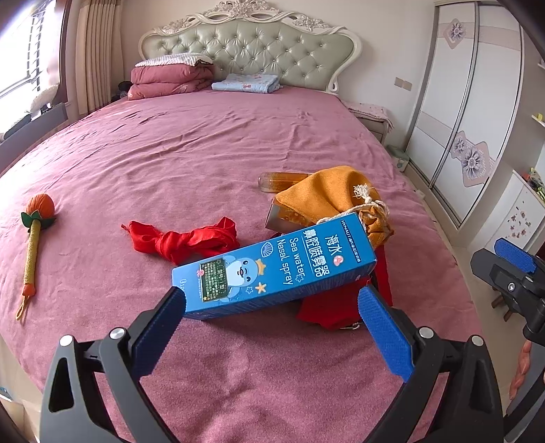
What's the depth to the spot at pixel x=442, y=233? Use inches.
The depth is 48.2 in.
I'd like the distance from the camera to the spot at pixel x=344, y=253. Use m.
Depth: 0.154 m.
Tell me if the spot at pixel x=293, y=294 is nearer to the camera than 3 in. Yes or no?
No
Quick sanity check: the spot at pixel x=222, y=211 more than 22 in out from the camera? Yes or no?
No
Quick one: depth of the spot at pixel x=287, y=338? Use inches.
Estimated at 7.4 in.
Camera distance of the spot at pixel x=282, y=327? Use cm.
Looks like 19.7 cm.
